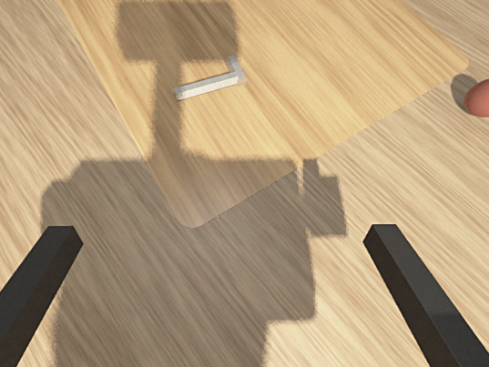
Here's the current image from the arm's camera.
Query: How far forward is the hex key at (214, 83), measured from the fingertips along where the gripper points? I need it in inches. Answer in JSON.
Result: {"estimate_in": 4.2}
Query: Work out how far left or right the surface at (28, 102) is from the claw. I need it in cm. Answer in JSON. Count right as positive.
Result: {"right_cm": -12.6}
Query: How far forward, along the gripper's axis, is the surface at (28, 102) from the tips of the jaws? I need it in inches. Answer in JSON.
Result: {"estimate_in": 3.9}
